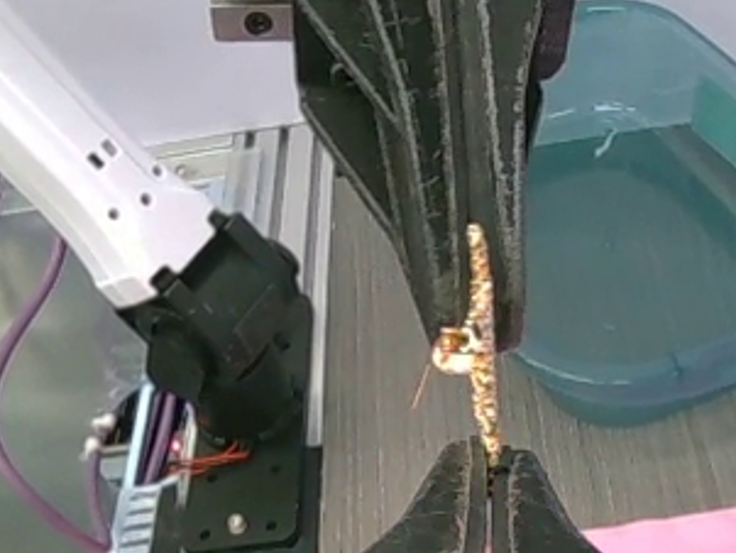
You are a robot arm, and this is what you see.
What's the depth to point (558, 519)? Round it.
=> Looks like 11 centimetres.
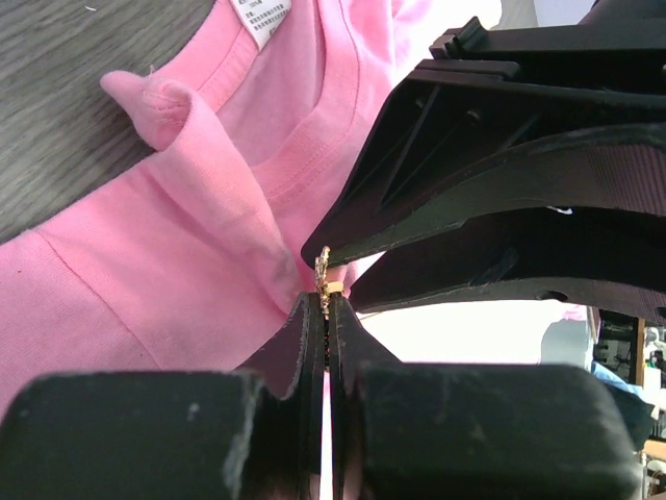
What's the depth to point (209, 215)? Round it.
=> Looks like 14 centimetres.
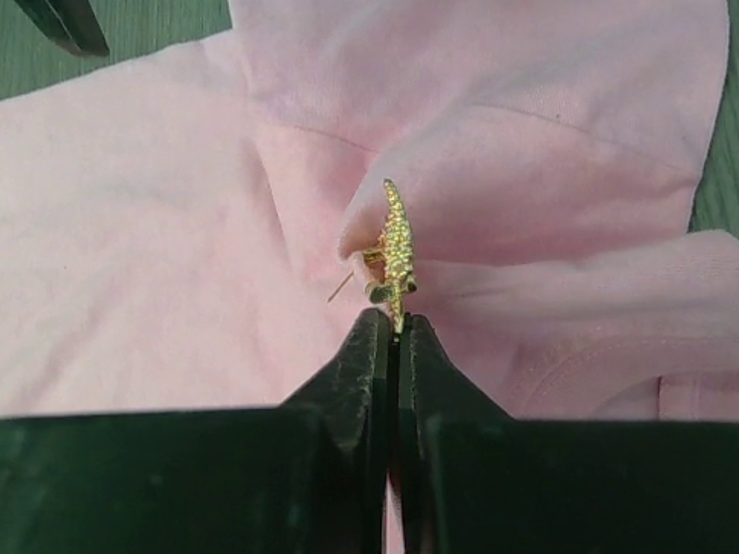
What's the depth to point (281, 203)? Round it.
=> Looks like 21 centimetres.
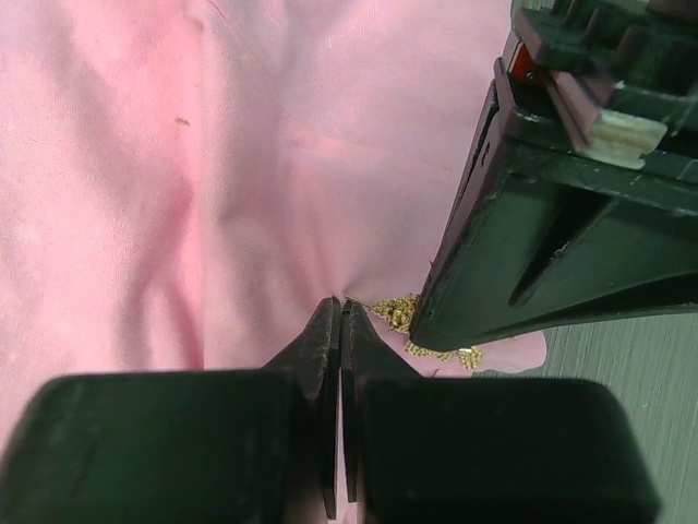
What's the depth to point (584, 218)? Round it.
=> Looks like 9 centimetres.
